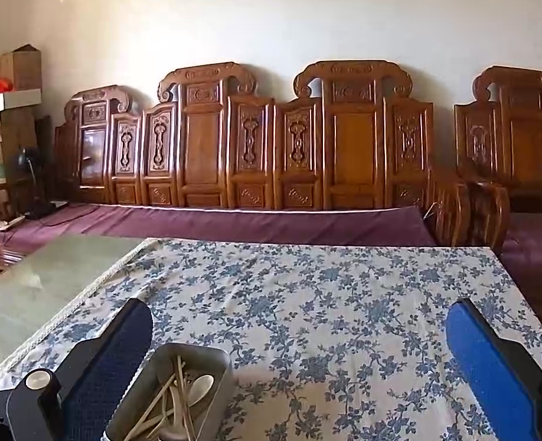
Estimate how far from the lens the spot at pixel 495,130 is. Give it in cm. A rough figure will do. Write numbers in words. one hundred thirty-two centimetres
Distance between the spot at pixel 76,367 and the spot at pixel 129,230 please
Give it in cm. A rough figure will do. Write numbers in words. one hundred forty-six centimetres
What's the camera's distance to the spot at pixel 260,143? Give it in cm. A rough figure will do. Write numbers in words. one hundred sixty centimetres
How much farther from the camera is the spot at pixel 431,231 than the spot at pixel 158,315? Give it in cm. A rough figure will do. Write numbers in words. fifty-six centimetres
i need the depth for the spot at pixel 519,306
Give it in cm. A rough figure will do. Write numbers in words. fifty-nine centimetres
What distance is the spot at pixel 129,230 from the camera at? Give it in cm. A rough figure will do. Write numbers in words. one hundred forty-three centimetres
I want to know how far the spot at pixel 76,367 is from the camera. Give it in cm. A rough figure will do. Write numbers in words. eight centimetres
